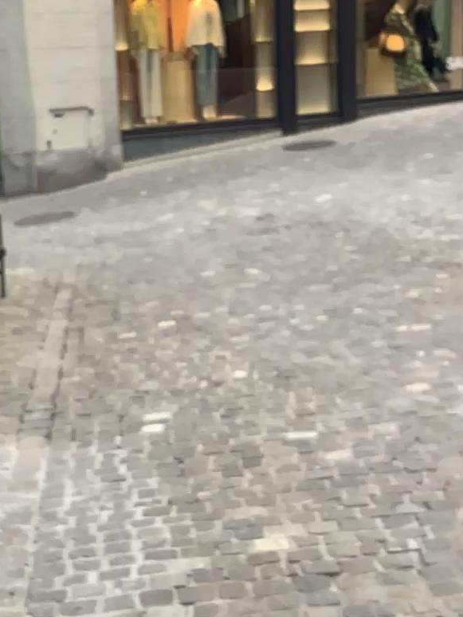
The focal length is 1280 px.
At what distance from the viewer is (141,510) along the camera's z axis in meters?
4.08

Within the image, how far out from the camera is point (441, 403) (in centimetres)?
490

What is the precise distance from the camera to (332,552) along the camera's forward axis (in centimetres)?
360

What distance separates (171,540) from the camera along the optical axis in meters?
3.81
